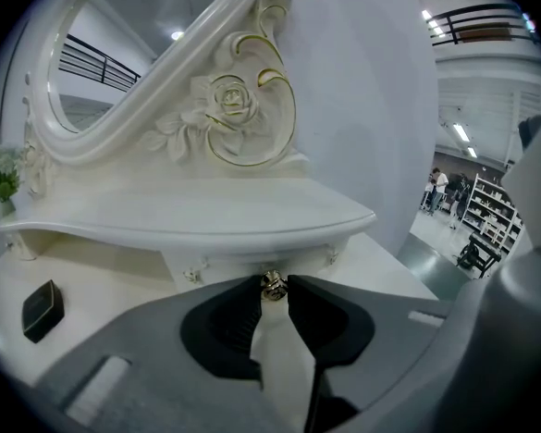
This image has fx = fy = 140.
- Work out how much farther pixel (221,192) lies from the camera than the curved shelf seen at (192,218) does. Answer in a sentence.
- Seen from the camera, pixel (221,192) lies further off than the curved shelf seen at (192,218) by about 48 mm.
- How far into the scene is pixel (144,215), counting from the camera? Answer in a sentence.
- The scene depth at pixel (144,215) is 81 mm.
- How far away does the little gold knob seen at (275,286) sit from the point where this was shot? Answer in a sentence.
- The little gold knob seen at (275,286) has a depth from the camera of 99 mm.
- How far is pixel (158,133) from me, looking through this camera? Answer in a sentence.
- Along the camera's viewing axis, pixel (158,133) is 136 mm out.
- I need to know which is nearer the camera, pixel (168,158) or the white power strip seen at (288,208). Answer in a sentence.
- The camera can't see the white power strip from here.
